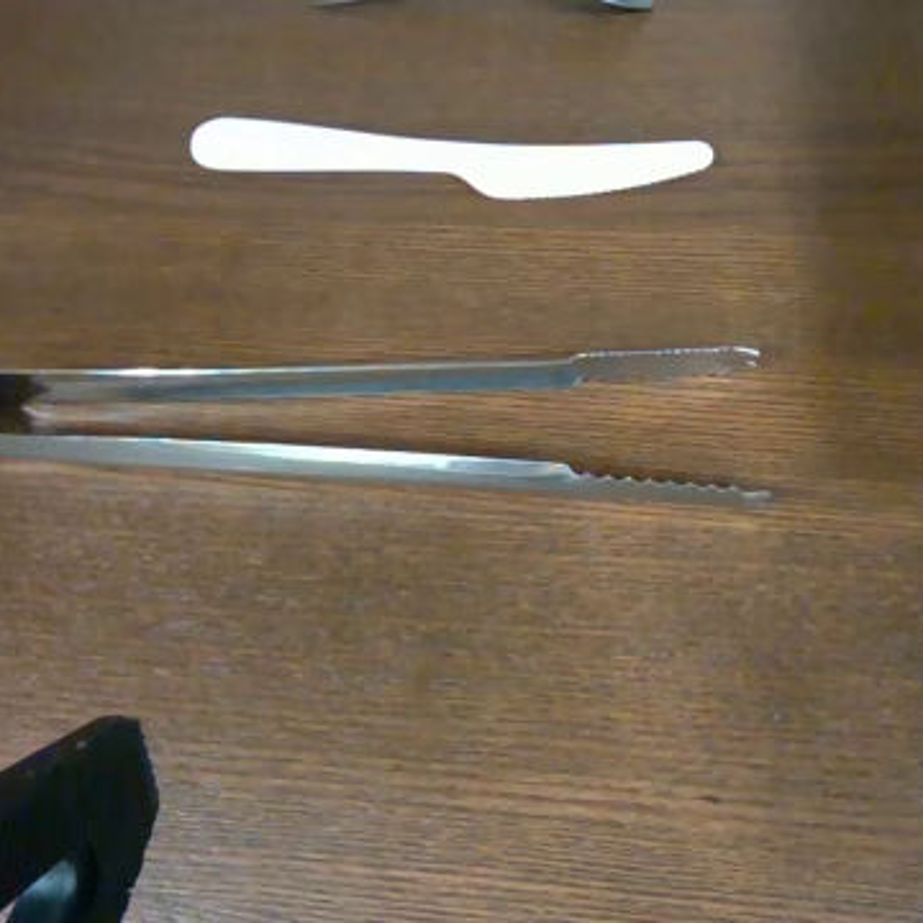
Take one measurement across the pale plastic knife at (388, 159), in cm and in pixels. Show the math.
Real size ≈ 17.0 cm
Opposite edges: (190, 149), (682, 174)
Size in the image = √((682 - 190)² + (174 - 149)²) = 493 px
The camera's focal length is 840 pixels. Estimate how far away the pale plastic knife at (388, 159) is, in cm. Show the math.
Depth = focal length · real size / size in the image = 840 · 17.0 / 493 = 29.0 cm
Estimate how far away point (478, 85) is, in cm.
28.7
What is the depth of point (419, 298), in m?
0.25
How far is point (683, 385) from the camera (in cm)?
22.6
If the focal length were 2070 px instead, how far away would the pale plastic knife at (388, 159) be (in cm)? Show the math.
Depth = focal length · real size / size in the image = 2070 · 17.0 / 493 = 71.4 cm
